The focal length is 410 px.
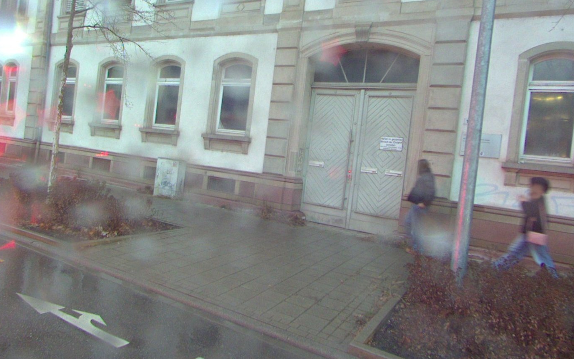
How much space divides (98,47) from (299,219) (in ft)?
29.5

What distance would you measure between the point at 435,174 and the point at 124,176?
901 cm

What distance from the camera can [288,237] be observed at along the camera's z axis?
26.2ft

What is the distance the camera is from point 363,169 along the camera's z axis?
9.67 meters

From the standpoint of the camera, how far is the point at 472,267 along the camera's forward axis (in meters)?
5.40

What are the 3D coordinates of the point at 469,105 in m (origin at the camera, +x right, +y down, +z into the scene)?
(3.49, -1.40, 8.35)

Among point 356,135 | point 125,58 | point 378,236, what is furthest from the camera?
point 125,58

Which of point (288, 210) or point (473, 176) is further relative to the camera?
point (288, 210)

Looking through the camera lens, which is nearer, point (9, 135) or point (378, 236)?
point (378, 236)

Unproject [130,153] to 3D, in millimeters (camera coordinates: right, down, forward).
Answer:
(-4856, -779, 12361)

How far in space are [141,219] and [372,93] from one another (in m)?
5.74

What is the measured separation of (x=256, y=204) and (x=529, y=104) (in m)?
6.01

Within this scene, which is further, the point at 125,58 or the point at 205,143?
the point at 125,58

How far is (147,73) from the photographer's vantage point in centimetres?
1211

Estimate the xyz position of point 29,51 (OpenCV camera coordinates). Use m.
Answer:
(-9.74, -4.66, 14.61)

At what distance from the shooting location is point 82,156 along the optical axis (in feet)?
43.6

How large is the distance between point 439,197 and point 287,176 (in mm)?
3624

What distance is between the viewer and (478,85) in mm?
8306

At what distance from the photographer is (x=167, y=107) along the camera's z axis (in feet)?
38.8

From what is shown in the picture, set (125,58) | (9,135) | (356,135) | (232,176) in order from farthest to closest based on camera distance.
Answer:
(9,135), (125,58), (232,176), (356,135)

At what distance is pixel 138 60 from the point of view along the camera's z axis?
12.3m

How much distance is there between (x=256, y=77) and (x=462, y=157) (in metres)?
5.04

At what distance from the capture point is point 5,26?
15.2 m
